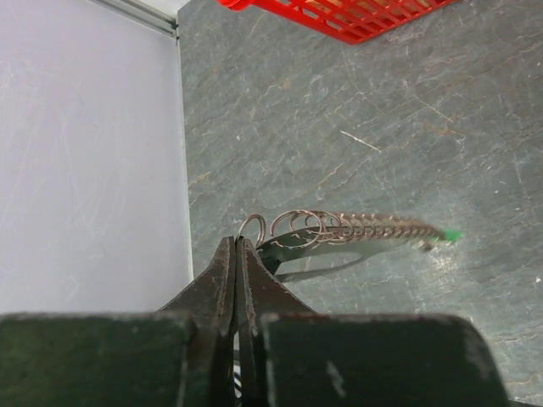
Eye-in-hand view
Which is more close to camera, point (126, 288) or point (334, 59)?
point (334, 59)
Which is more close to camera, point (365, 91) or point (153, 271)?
point (365, 91)
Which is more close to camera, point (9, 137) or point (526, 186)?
point (526, 186)
